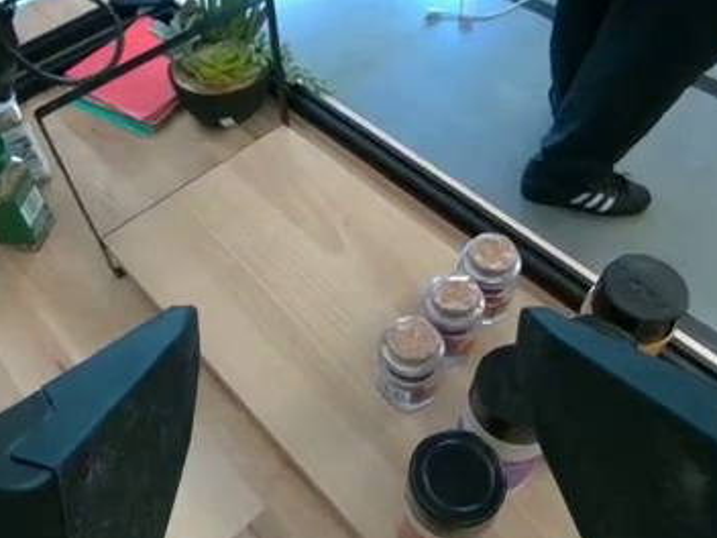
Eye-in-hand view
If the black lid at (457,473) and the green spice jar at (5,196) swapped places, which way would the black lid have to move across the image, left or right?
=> left
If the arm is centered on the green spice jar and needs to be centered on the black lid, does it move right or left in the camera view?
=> right
